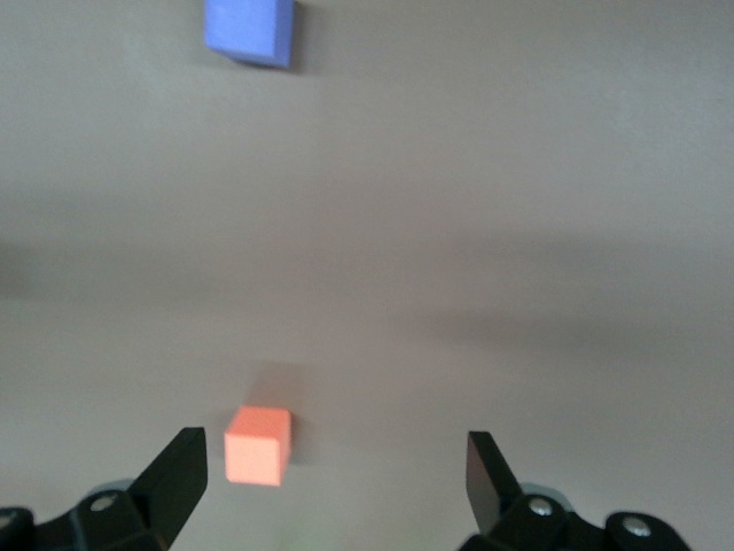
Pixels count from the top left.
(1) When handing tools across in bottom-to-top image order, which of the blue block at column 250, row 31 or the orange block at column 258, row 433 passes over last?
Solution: the blue block
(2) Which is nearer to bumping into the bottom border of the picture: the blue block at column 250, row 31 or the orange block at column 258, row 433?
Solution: the orange block
